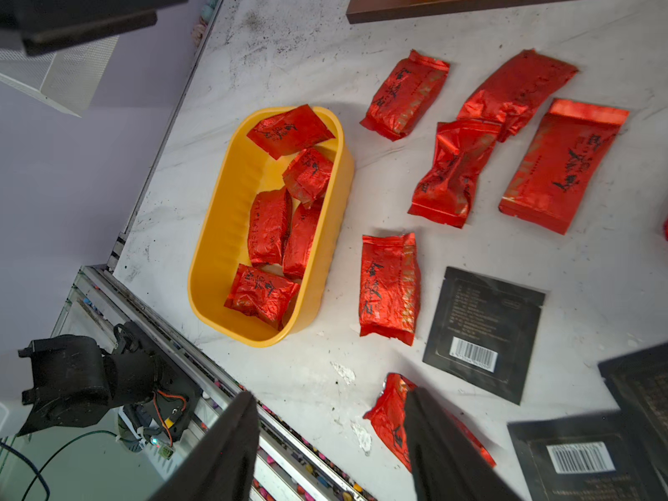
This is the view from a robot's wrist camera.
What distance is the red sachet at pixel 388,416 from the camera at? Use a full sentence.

The estimated depth of the red sachet at pixel 388,416 from the camera is 256mm.

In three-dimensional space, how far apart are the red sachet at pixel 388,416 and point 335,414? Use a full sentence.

The estimated distance from point 335,414 to the red sachet at pixel 388,416 is 66mm.

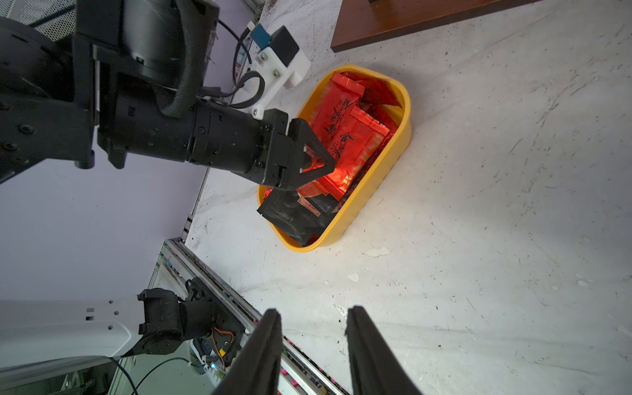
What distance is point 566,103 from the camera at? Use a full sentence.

The estimated depth of point 566,103 from the camera is 225mm.

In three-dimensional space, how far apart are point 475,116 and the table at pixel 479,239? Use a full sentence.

The estimated distance from the table at pixel 479,239 to point 475,116 is 137mm.

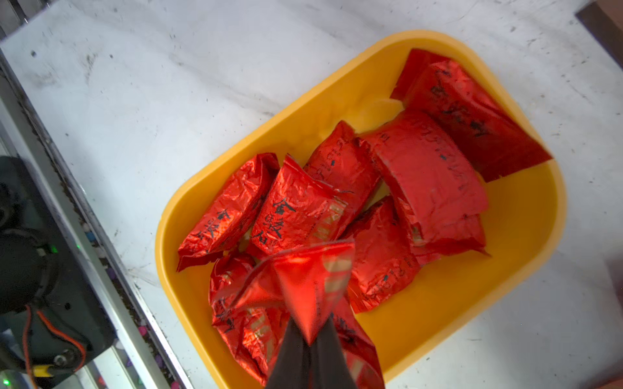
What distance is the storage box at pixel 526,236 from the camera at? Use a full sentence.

The estimated depth of the storage box at pixel 526,236 from the camera is 143mm.

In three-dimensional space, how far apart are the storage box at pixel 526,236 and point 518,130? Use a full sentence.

The estimated distance from point 518,130 to the storage box at pixel 526,236 is 65mm.

